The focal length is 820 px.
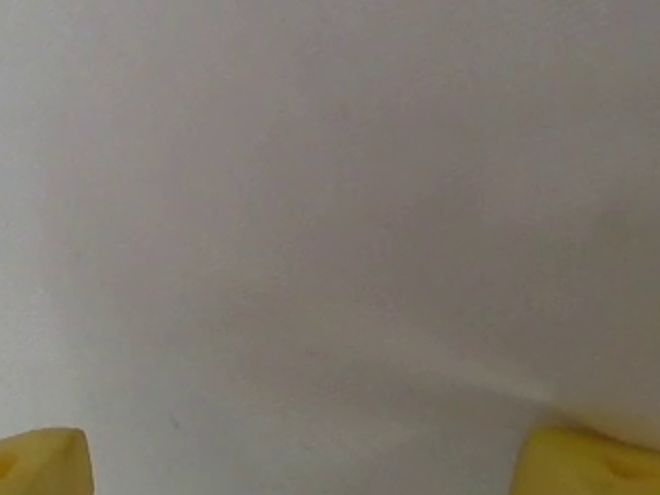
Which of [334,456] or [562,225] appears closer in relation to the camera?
[562,225]

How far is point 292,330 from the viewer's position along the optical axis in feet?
0.339

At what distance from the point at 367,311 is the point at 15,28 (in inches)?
2.35

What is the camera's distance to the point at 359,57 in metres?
0.088

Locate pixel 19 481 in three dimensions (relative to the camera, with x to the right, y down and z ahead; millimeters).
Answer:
(-29, 22, 78)

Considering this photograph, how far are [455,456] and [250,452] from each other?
2.9cm

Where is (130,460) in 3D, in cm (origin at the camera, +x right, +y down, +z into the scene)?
(-2.9, 3.1, 12.3)

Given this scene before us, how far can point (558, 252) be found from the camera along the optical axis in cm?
8.7

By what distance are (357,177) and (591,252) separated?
2.6cm

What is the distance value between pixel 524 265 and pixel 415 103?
0.021 m

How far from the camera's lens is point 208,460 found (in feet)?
0.382

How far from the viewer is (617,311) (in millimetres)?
86

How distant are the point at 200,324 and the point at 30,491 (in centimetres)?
3.6

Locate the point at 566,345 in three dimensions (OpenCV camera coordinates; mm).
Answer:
(25, 10, 90)

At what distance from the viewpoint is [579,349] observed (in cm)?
8.9

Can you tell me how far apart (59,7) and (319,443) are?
0.213 feet

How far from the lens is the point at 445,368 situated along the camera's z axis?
9.7 cm

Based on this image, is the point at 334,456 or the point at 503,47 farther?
the point at 334,456

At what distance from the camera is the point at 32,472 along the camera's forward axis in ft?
0.263

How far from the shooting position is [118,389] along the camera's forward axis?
119 mm
